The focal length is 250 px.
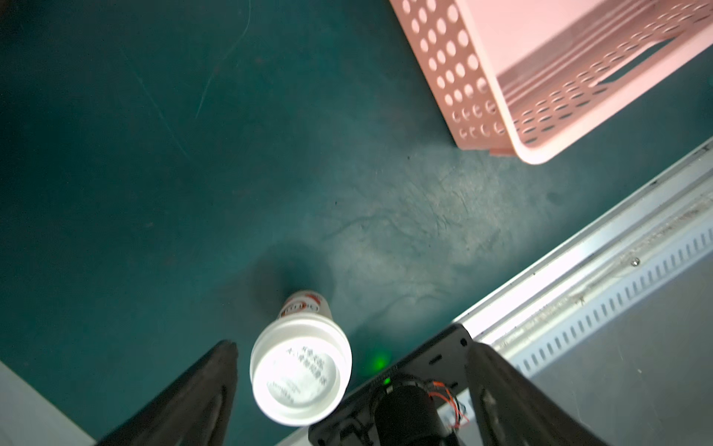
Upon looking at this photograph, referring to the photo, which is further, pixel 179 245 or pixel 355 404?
pixel 355 404

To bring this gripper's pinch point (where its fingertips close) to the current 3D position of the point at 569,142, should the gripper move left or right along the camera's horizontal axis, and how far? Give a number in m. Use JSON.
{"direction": "right", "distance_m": 0.137}

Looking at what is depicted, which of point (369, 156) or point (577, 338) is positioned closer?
point (369, 156)

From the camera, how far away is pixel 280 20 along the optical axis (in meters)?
0.196

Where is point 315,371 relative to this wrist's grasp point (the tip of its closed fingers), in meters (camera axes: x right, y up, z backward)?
(-0.026, -0.047, -0.073)

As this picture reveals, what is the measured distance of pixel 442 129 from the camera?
0.228 m

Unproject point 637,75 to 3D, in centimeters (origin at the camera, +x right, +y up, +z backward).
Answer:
(18.1, 8.4, -15.8)

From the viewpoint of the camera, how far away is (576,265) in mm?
272

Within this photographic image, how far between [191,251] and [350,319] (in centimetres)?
15.6

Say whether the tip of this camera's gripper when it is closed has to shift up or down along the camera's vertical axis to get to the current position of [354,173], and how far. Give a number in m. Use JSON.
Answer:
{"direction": "up", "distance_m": 0.087}

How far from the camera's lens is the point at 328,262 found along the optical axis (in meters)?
0.235

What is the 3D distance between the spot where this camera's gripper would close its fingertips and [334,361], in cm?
8.2

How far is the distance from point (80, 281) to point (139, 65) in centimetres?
17.2

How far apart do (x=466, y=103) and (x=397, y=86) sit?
0.063 meters

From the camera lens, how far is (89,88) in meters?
0.186

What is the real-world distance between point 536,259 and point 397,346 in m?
0.171

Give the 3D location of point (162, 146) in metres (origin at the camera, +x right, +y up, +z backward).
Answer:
(-0.152, 0.053, -0.200)

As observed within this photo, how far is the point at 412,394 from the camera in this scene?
259 mm

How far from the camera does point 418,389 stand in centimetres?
26.0

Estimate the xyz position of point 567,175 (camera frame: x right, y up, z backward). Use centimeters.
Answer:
(21.9, 3.9, -25.4)

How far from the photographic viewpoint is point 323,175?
0.221 meters

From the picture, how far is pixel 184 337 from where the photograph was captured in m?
0.228

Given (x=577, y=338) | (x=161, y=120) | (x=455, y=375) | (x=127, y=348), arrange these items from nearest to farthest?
(x=161, y=120) → (x=127, y=348) → (x=455, y=375) → (x=577, y=338)

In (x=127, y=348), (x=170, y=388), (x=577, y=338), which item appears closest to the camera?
(x=170, y=388)

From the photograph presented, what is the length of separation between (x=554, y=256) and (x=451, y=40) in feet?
0.783

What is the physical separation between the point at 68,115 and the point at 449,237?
328 millimetres

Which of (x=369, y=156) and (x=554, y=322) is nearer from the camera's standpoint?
(x=369, y=156)
